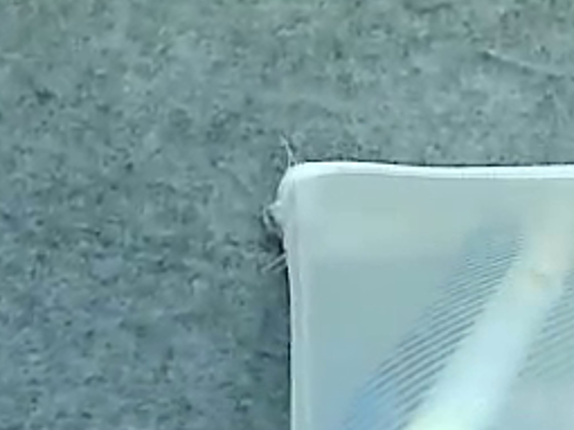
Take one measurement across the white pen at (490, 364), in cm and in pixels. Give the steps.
True size ≈ 1.7 cm
Edges: (457, 343), (514, 379)
Size in the image = √((514 - 457)² + (379 - 343)²) = 67 px
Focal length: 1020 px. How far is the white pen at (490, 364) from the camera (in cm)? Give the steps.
Distance = focal length · true size / size in the image = 1020 · 1.7 / 67 = 25.9 cm
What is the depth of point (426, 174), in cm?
27.7
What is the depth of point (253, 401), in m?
0.277
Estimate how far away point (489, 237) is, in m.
0.268
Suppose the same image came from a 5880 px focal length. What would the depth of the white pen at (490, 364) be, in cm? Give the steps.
Distance = focal length · true size / size in the image = 5880 · 1.7 / 67 = 149.2 cm
